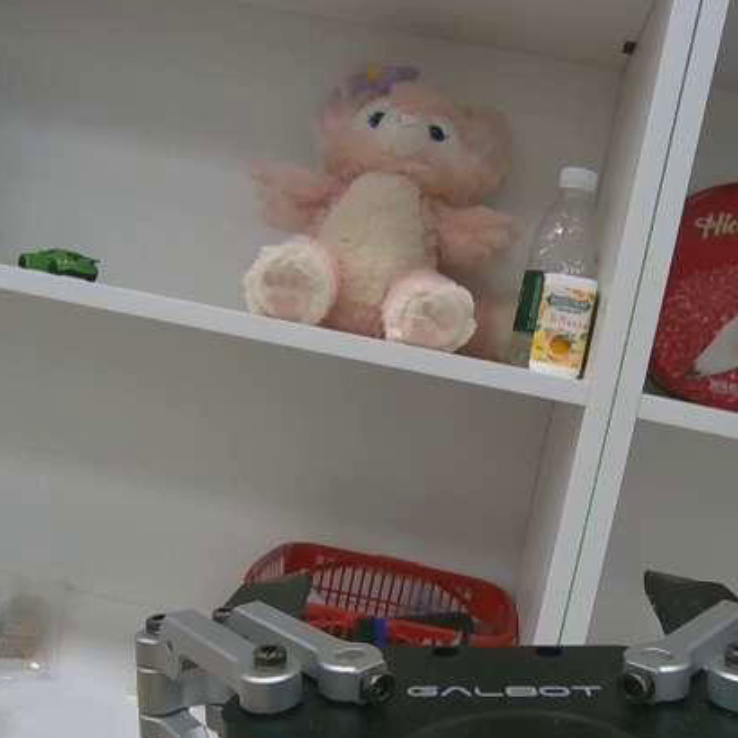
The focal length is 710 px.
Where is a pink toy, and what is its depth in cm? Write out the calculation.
Location: (391, 215)
Edge pixels: (258, 176), (514, 225)
Apparent size = √((514 - 258)² + (225 - 176)²) = 261 px
Physical size ≈ 24.1 cm
Depth = focal length × physical size / apparent size = 710 × 24.1 / 261 = 65.6 cm
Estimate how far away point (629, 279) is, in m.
0.51
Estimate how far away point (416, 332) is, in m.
0.56
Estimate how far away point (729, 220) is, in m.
0.66
